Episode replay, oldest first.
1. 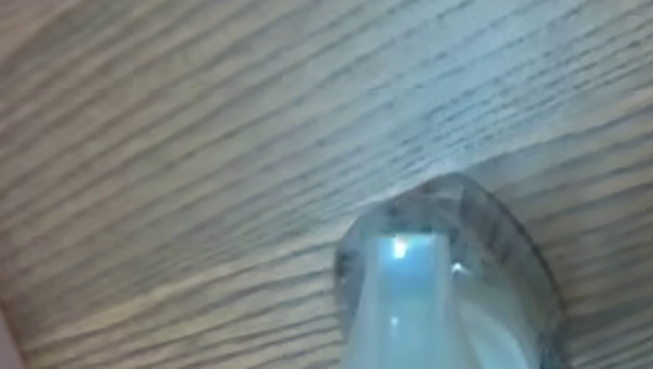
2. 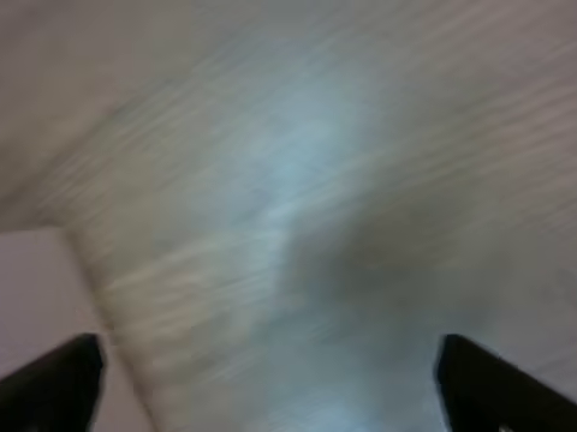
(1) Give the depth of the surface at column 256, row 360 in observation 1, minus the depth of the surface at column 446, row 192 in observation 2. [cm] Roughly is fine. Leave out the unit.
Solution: 4
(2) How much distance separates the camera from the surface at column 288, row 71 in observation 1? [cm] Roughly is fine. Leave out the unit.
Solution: 29
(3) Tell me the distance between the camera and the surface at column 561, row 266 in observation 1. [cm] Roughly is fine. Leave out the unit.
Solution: 27
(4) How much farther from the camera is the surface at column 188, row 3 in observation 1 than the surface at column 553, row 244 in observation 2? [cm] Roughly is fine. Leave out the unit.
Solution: 5
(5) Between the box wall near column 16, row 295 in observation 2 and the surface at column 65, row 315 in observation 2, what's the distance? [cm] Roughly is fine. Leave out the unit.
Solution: 4
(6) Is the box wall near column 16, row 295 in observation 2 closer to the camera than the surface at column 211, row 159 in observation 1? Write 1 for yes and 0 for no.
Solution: 1
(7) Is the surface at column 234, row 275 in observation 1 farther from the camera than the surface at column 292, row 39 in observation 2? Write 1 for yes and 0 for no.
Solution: 1
